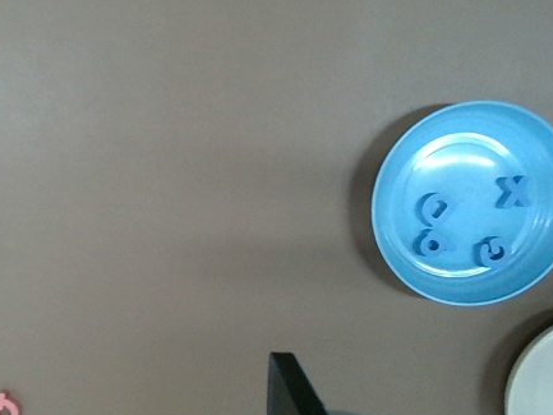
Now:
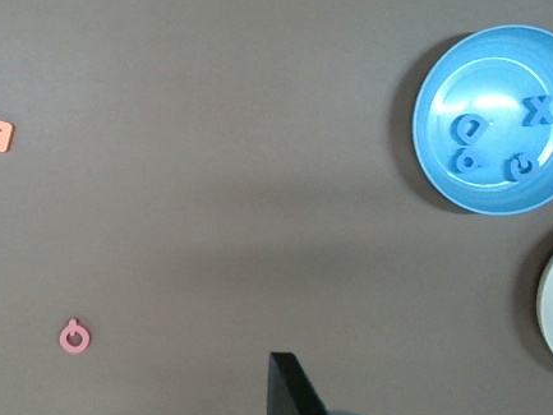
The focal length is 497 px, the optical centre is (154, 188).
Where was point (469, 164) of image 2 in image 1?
[434, 247]
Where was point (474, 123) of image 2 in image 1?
[441, 203]
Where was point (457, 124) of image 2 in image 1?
[423, 204]
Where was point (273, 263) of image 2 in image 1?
[218, 344]
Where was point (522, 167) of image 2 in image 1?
[493, 253]
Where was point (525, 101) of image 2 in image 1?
[499, 181]
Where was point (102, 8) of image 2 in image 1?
[40, 66]
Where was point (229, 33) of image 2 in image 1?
[176, 97]
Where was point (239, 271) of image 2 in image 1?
[180, 350]
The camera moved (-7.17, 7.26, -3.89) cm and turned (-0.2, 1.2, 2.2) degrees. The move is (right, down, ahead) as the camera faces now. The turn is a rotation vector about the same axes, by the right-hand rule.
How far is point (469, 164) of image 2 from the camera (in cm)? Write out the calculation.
Same point in image 1: (434, 247)
Lens distortion: small
With the camera's turn undone = (434, 247) rotated by (0.2, -1.2, -2.2) degrees = (422, 234)
Shift in y = 234 - 164 = 70 px
Pixels from centre = 234 - 188 = 46 px
Depth = (focal length · move down - pixels from centre · move ahead) / shift = (497 · 7.26 - 46 · (-3.89)) / 70 = (3608.22 - (-178.94)) / 70 = 3787.16 / 70 = 54.1 cm
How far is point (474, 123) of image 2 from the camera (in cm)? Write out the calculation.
Same point in image 1: (441, 203)
Lens distortion: small
With the camera's turn undone = (441, 203) rotated by (0.2, -1.2, -2.2) degrees = (428, 190)
Shift in y = 190 - 123 = 67 px
Pixels from centre = 190 - 188 = 2 px
Depth = (focal length · move down - pixels from centre · move ahead) / shift = (497 · 7.26 - 2 · (-3.89)) / 67 = (3608.22 - (-7.78)) / 67 = 3616 / 67 = 54.0 cm
